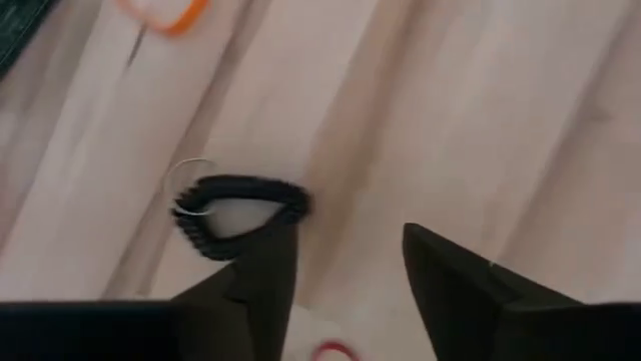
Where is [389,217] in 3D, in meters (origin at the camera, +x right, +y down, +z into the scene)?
(0.028, 0.014, 0.138)

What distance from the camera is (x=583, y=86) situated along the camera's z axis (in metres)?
0.130

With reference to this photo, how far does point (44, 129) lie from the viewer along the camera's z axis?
14.7 centimetres

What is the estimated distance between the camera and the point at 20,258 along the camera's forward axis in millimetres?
151

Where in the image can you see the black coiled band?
(240, 216)

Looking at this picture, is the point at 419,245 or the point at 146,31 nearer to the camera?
the point at 419,245

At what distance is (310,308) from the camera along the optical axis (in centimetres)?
14.2

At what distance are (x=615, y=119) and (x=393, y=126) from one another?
0.089 metres

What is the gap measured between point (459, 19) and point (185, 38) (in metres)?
0.116

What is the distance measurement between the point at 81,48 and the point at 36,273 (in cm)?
10.6

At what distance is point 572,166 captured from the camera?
5.20 inches

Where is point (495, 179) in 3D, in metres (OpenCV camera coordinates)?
(0.072, -0.001, 0.135)

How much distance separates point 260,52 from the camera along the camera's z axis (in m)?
0.138

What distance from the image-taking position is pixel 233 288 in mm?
64

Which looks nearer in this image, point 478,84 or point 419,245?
point 419,245

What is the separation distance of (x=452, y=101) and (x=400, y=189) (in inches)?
1.65

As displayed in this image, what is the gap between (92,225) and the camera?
0.147 m
